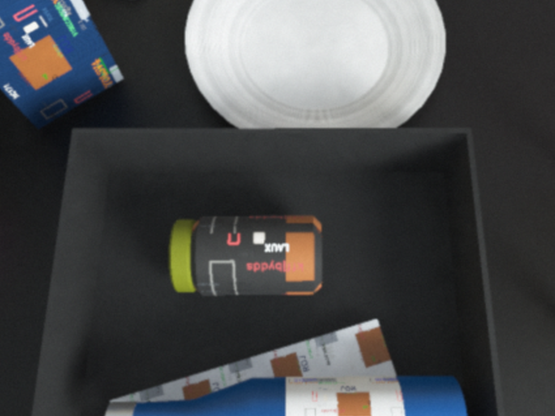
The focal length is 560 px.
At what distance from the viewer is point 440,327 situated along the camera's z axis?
0.437 meters

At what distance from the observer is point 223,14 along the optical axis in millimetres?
539

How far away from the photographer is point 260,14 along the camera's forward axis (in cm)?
54.8

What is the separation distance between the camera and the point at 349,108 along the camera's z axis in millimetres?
505

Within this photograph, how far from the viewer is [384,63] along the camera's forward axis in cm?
52.4

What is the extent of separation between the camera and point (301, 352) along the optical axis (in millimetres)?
420

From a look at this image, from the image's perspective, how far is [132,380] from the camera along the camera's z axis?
434 millimetres

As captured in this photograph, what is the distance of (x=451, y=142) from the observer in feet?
1.418
